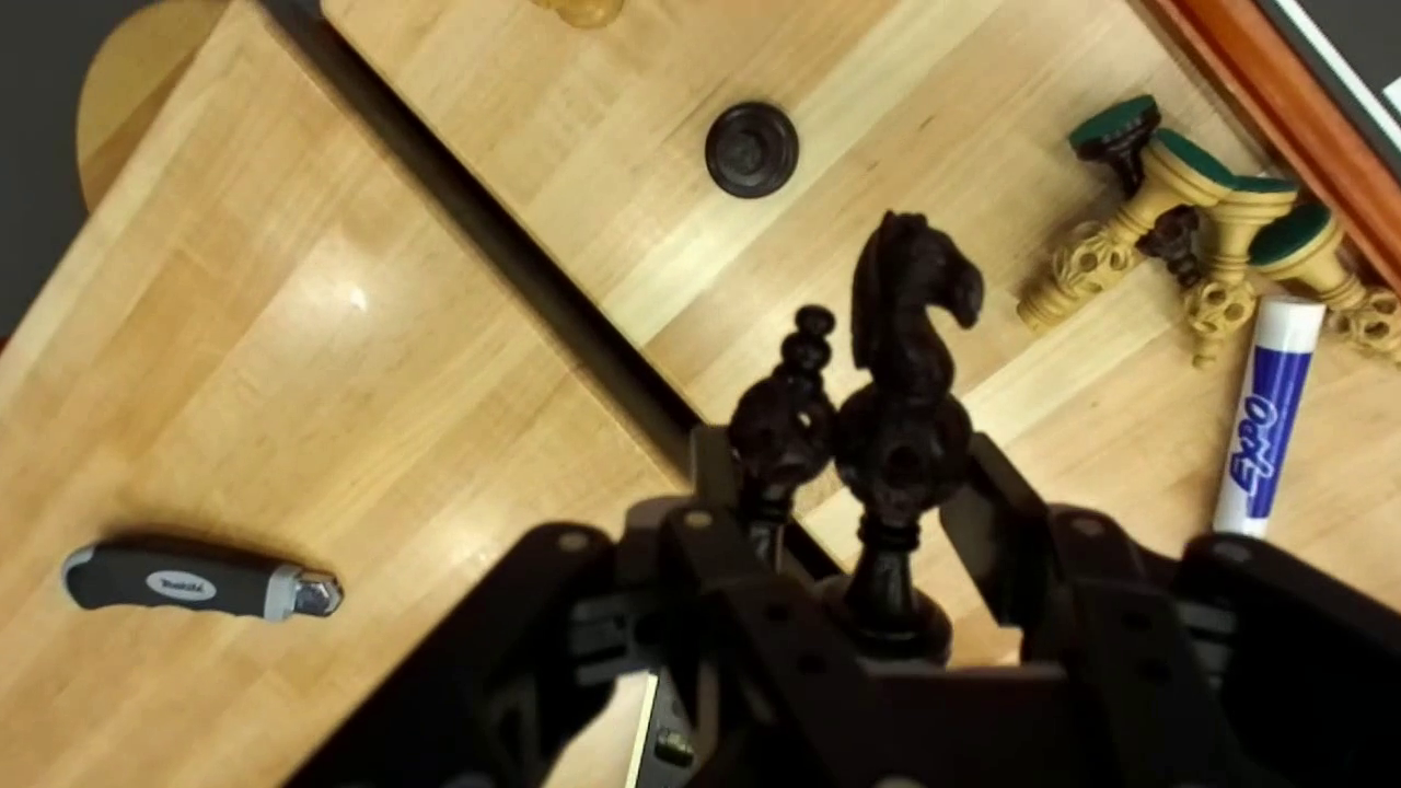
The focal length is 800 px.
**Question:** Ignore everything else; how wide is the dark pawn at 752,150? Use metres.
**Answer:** about 0.036 metres

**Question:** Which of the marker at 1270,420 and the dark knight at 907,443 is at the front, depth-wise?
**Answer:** the dark knight

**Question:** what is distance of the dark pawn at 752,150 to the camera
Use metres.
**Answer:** about 0.308 metres

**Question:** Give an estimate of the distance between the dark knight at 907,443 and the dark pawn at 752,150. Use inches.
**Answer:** about 7.7 inches

